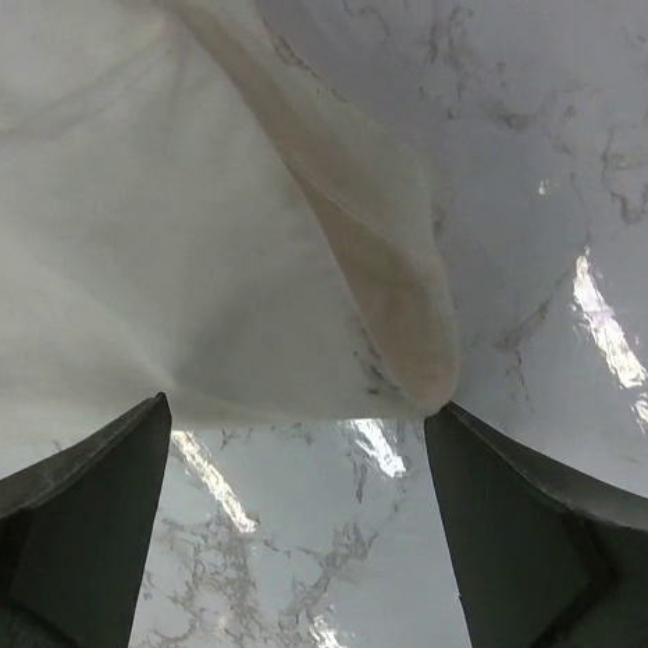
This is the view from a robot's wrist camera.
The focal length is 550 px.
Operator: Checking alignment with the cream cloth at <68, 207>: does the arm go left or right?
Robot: With respect to the fingers, the cream cloth at <68, 207> is located on the left.
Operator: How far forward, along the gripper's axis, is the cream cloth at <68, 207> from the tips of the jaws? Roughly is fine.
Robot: Measured along the approach axis, the fingertips are short of the cream cloth at <68, 207> by 4 centimeters.
